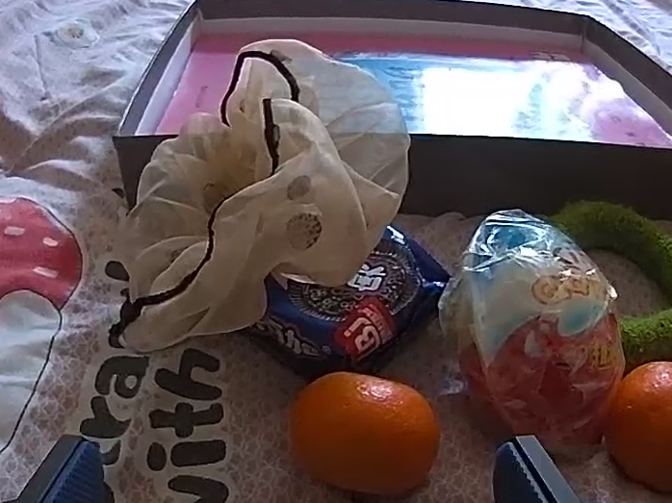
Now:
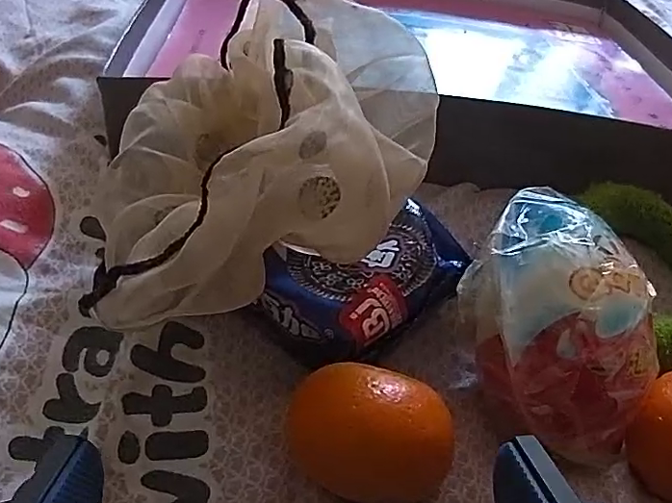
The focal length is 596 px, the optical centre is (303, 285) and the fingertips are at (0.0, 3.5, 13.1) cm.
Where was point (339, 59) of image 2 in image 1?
[320, 112]
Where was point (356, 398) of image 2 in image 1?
[347, 399]
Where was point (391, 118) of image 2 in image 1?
[370, 159]
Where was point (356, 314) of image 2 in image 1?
[349, 331]
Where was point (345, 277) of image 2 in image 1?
[338, 301]
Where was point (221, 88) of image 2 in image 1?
[222, 142]
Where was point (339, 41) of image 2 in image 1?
[320, 96]
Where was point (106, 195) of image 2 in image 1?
[126, 241]
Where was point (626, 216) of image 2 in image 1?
[599, 230]
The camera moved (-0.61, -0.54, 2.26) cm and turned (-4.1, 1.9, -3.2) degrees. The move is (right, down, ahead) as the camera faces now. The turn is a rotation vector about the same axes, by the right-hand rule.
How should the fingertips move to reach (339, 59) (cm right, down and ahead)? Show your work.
Same point in image 1: (320, 112)
Lens distortion: small
Without the rotation = (320, 112) rotated by (4.1, -1.9, 3.2) degrees = (311, 66)
Parallax in x = 311 - 339 = -28 px
Pixels from centre = 311 - 303 = 8 px
Depth = (focal length · move right - pixels from centre · move ahead) / parallax = (596 · (-0.61) - 8 · 2.26) / (-28) = (-363.56 - 18.08) / (-28) = -381.64 / (-28) = 13.6 cm
Right of the camera ≈ 0.9 cm
Down from the camera ≈ -5.4 cm
From the fingertips = (right, down, depth) - fingertips = (0.9, -5.4, 13.6) - (0.0, 3.5, 13.1) = (0.9, -8.9, 0.5) cm
Between the fingers? no
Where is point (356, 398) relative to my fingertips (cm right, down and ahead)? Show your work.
Same point in image 1: (347, 399)
Lens distortion: small
Without the rotation = (347, 399) rotated by (4.1, -1.9, 3.2) degrees = (322, 357)
Parallax in y = 357 - 398 = -41 px
Pixels from centre = 357 - 285 = 72 px
Depth = (focal length · move down - pixels from centre · move ahead) / parallax = (596 · (-0.54) - 72 · 2.26) / (-41) = (-321.84 - 162.72) / (-41) = -484.56 / (-41) = 11.8 cm
Right of the camera = (x - centre x) · depth / focal length = (356 - 303) · 11.8 / 596 = 1.0 cm
Down from the camera = (y - centre y) · depth / focal length = (398 - 285) · 11.8 / 596 = 2.2 cm
From the fingertips = (right, down, depth) - fingertips = (1.0, 2.2, 11.8) - (0.0, 3.5, 13.1) = (1.0, -1.3, -1.3) cm
Between the fingers? maybe
